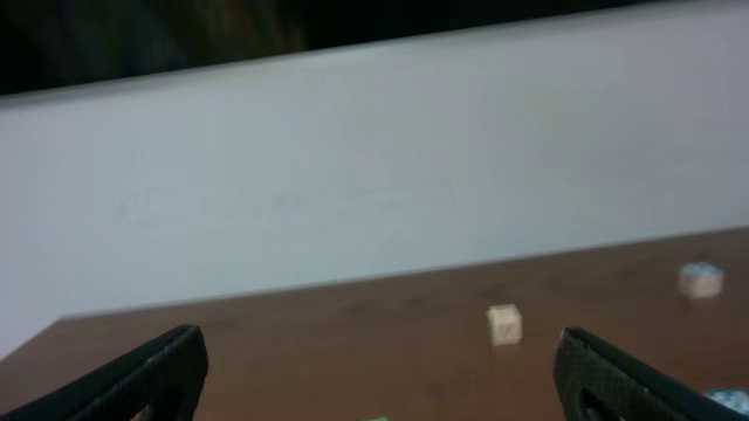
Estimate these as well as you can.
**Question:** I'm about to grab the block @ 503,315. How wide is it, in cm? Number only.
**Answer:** 3.6

